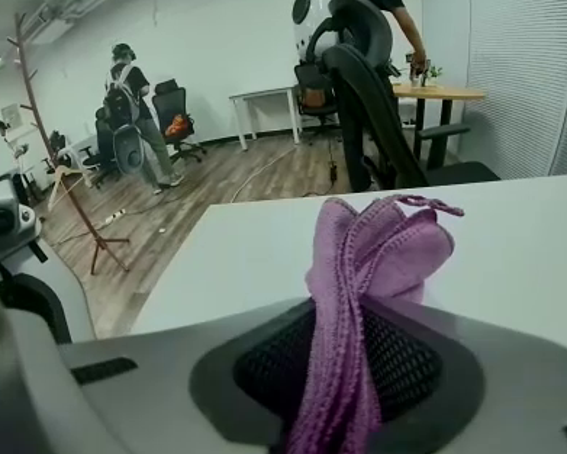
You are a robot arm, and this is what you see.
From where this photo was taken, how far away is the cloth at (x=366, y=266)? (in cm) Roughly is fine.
11 cm

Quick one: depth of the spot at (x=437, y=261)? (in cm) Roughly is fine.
12 cm

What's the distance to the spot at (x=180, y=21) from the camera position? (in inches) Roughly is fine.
99 in

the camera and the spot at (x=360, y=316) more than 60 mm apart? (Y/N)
Y

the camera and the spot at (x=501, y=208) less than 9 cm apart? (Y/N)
N

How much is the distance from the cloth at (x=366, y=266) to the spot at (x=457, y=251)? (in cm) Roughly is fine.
11 cm

